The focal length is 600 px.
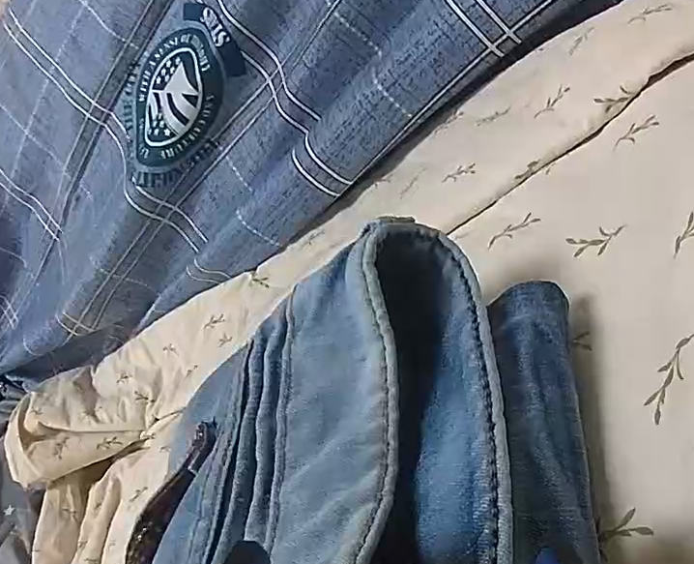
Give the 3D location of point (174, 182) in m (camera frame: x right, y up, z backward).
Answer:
(-0.147, 0.089, -0.493)

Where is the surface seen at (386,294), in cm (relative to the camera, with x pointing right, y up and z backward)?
(1.3, -0.4, -19.7)

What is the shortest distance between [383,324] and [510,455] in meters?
0.054

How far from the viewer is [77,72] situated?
0.510 metres

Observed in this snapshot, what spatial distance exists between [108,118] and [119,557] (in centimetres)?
39.4

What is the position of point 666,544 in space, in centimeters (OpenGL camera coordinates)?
(8.2, -6.4, -12.5)

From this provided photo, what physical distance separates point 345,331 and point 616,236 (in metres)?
0.110

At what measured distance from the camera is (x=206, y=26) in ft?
1.466

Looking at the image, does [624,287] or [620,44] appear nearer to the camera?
[624,287]

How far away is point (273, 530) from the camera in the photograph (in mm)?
168

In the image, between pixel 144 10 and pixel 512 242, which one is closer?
pixel 512 242

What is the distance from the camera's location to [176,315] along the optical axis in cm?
55.8

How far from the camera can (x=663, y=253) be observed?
0.178m

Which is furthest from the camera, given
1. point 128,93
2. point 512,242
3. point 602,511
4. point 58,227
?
point 58,227

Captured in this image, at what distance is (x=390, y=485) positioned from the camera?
149mm

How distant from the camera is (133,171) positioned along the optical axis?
19.38 inches

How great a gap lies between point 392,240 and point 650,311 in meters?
0.087

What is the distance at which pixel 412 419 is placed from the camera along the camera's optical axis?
175mm

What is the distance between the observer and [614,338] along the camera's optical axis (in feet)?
0.600

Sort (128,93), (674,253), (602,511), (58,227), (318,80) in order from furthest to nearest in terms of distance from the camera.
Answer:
(58,227) > (128,93) > (318,80) > (674,253) > (602,511)

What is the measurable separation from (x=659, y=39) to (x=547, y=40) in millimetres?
129

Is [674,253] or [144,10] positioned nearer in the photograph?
[674,253]

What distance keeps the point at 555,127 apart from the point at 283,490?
217mm
